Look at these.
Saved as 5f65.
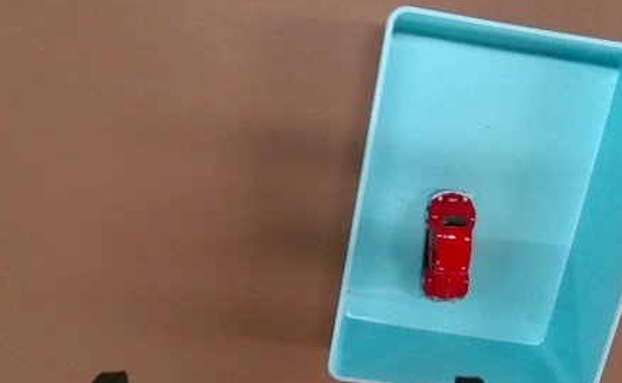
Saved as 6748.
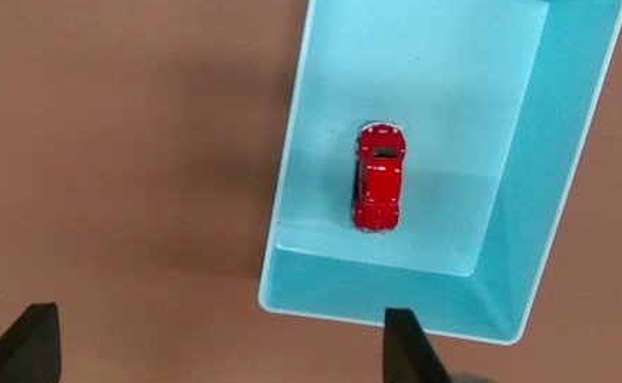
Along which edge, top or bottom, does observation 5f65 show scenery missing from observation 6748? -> top
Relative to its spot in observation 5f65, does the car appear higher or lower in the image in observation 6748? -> higher
